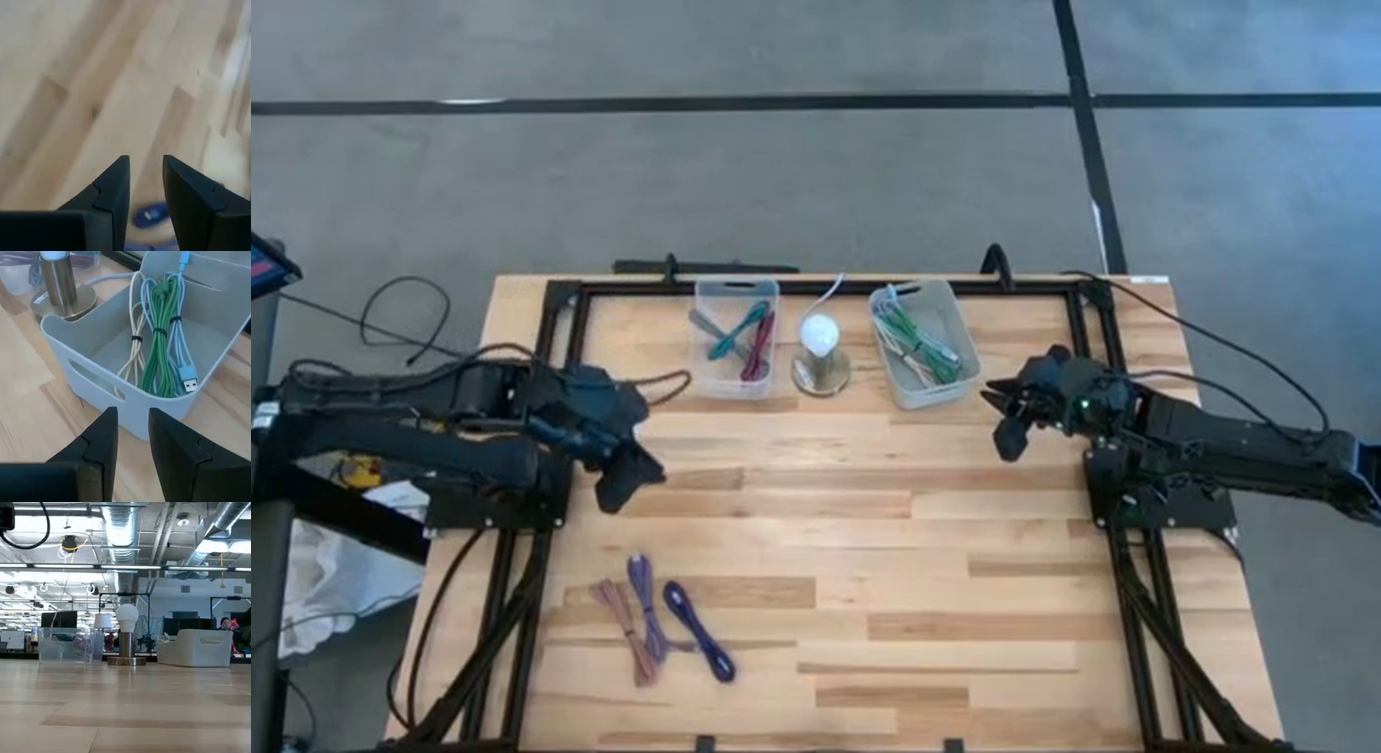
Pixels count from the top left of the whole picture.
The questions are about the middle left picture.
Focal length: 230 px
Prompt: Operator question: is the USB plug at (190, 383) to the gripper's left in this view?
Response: No.

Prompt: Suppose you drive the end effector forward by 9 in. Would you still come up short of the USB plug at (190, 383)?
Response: No.

